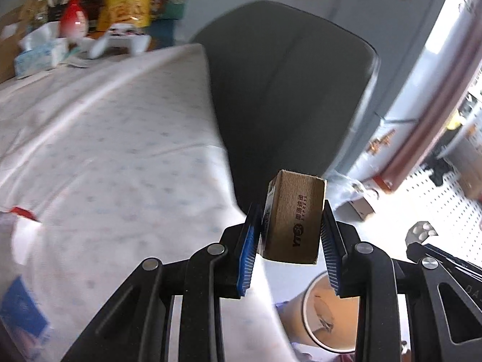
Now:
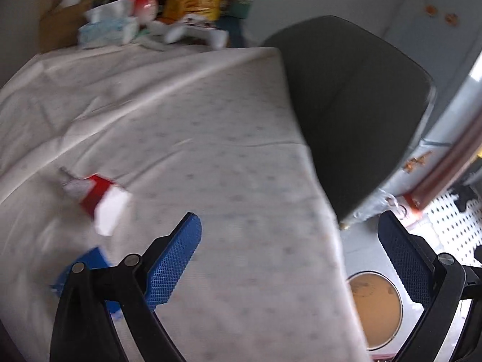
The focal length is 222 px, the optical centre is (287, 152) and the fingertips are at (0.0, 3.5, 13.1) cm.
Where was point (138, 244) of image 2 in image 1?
[49, 271]
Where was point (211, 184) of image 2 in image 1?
[107, 204]
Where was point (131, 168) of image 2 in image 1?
[43, 196]
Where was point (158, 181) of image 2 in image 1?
[63, 206]
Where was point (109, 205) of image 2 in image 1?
[20, 236]
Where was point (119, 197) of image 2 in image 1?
[28, 227]
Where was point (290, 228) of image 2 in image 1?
[186, 247]
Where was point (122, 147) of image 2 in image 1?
[39, 175]
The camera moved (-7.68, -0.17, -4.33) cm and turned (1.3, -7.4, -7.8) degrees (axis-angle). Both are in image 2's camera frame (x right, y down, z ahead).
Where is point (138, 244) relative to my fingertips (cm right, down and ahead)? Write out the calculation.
Same point in image 1: (49, 271)
Lens distortion: too large to triangulate
Depth by eye ≈ 14.7 cm
Right of the camera ≈ -12.8 cm
Down from the camera ≈ 7.9 cm
From the fingertips = (right, down, depth) − fingertips = (-12.8, 7.9, 14.7) − (0.0, 3.5, 13.1) = (-12.8, 4.4, 1.6) cm
Would closing now pinch that exact spot? no
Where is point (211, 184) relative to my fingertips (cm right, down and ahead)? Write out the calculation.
Same point in image 1: (107, 204)
Lens distortion: too large to triangulate
Depth by eye ≈ 21.8 cm
Right of the camera ≈ -7.9 cm
Down from the camera ≈ 3.3 cm
From the fingertips = (right, down, depth) − fingertips = (-7.9, 3.3, 21.8) − (0.0, 3.5, 13.1) = (-7.9, -0.2, 8.7) cm
Would closing now pinch that exact spot? no
